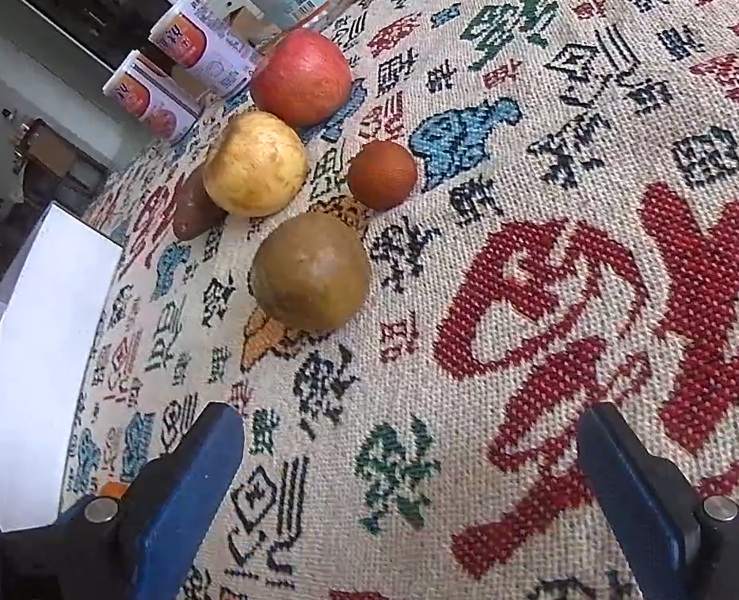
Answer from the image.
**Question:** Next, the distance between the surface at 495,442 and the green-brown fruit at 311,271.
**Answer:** About 3.5 inches.

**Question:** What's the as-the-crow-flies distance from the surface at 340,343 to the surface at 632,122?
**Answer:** About 5.6 inches.

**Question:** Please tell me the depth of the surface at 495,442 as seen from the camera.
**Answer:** About 5.5 inches.

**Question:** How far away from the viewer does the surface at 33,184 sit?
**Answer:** About 138.9 inches.

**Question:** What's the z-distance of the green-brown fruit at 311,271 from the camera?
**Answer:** About 7.0 inches.

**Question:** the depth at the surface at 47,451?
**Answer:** About 14.2 inches.

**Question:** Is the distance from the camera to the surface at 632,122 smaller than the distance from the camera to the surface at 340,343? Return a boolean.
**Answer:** True

